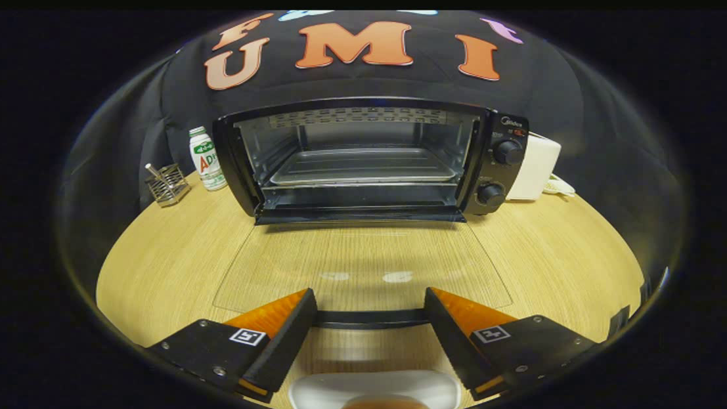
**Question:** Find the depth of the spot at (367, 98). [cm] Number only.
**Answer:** 18.7

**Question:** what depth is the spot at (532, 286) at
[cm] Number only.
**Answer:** 17.2

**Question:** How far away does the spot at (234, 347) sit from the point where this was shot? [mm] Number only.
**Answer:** 57

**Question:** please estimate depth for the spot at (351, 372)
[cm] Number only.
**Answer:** 12.0

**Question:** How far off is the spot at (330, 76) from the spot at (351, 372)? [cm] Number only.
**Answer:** 77.5

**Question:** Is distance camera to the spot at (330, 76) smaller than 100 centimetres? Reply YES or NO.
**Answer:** YES.

